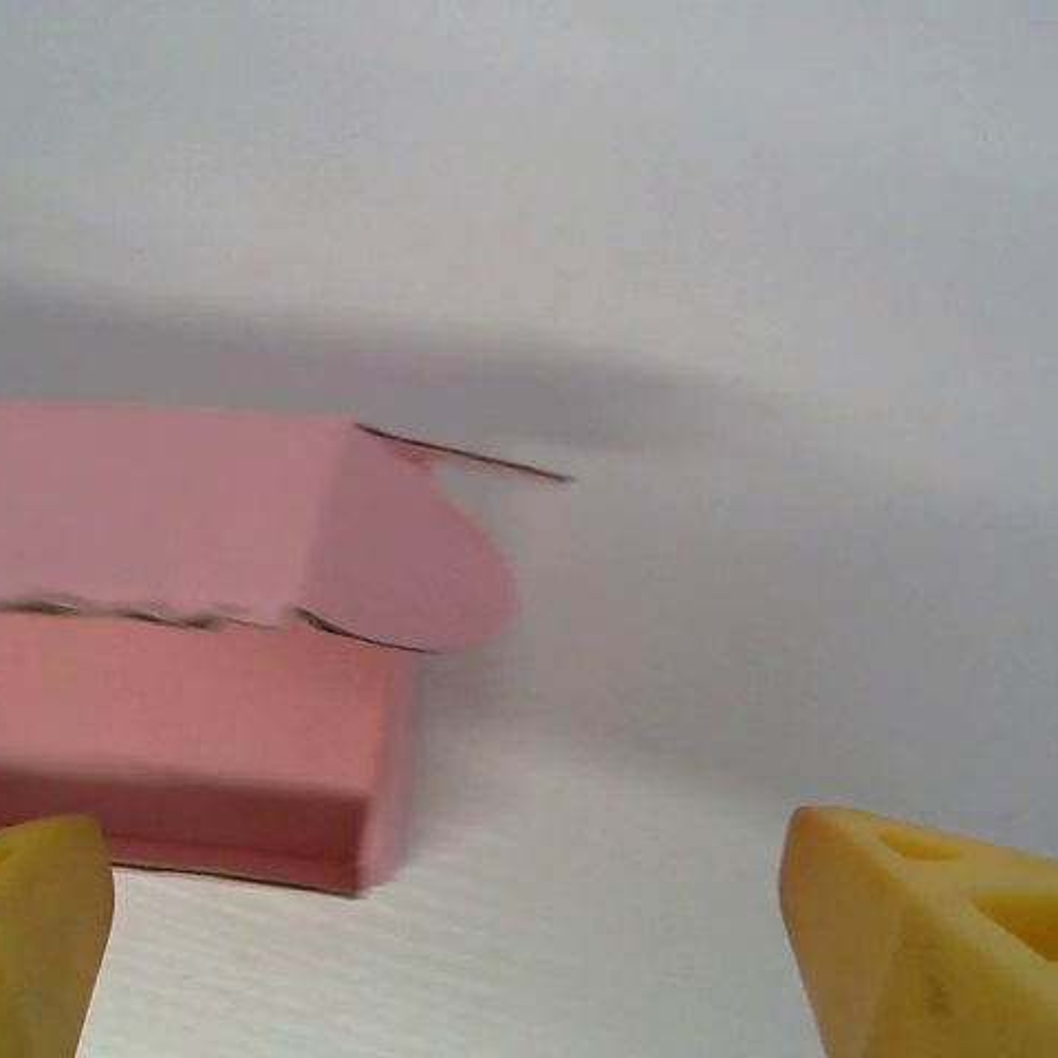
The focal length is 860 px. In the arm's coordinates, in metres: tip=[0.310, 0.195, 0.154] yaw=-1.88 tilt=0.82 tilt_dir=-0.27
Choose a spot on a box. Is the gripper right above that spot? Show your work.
Box: pixel (142, 739)
Where the gripper would land: (465, 852)
Error right in the picture ≈ -0.088 m
Error up in the picture ≈ 0.030 m
Picture right, in the arm's axes = (cos(yaw), sin(yaw)) = (cos(-1.88), sin(-1.88)) = (-0.304, -0.953)
Picture up, in the arm's axes = (-sin(yaw), cos(yaw)) = (0.953, -0.304)
Move = error right × picture right + error up × picture up = -0.088 × (-0.304, -0.953) + 0.030 × (0.953, -0.304) = (0.055, 0.075) m
Goal = tip + move = (0.310, 0.195) + (0.055, 0.075) = (0.365, 0.270) m
Distance to move = √(0.055² + 0.075²) = 0.093 m
Lined up (within 0.02 m)? 0.093 ≥ 0.02, so no
